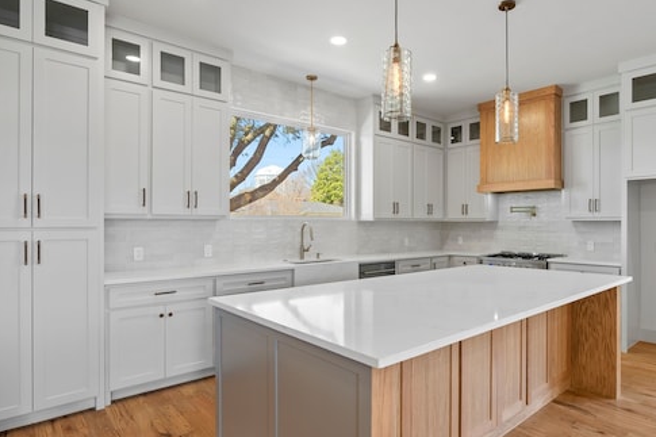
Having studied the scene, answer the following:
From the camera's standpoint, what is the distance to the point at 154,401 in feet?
10.3

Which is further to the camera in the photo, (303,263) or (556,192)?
(556,192)

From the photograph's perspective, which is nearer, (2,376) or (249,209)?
(2,376)

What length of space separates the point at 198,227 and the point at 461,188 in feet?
11.6

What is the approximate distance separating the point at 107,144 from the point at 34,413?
1.85 metres

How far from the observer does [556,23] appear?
3.20 metres

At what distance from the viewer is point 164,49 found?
11.7 ft

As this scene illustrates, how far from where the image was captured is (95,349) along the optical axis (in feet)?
9.75

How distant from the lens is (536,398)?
2703 mm

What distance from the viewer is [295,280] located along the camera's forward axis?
4.01m

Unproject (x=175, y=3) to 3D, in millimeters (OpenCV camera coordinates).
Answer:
(-1059, -1508, 3135)

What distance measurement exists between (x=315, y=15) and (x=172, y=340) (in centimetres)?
268

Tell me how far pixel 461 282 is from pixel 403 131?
3.19 meters

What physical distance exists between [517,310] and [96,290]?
2645 mm

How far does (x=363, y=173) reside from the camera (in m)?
5.19

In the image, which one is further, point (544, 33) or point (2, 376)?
point (544, 33)

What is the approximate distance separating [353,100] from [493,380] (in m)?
3.80

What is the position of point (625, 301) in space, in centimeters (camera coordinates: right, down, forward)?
(292, 81, 392)

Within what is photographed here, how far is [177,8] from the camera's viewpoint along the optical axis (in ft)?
10.5

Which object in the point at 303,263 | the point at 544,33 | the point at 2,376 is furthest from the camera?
the point at 303,263

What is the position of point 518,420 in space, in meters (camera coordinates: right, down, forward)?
(1.19, 1.26, 2.53)

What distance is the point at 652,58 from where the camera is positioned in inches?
146

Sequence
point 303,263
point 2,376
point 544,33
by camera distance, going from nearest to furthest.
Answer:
point 2,376 → point 544,33 → point 303,263
